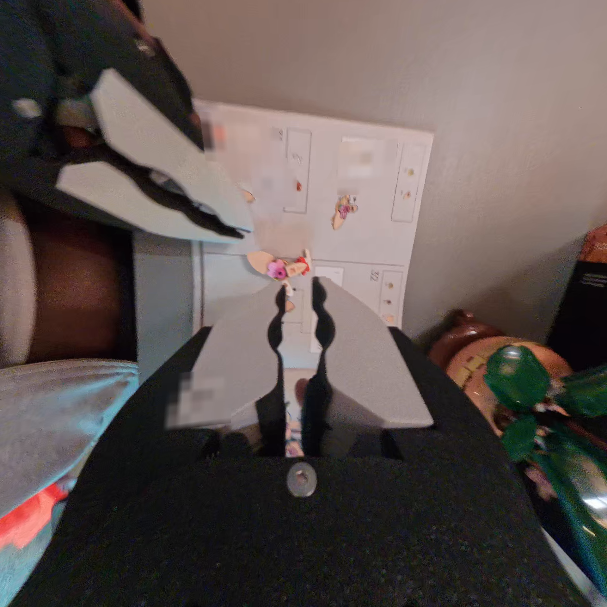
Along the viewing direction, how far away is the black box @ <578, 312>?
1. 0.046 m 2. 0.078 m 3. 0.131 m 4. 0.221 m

4.

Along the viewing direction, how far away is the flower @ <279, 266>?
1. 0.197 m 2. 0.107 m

1.

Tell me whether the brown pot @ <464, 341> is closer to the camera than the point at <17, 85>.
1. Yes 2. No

2.

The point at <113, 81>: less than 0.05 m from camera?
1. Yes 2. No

2.

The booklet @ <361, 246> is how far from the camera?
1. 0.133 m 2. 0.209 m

2.

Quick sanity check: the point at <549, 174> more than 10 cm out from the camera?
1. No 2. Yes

2.

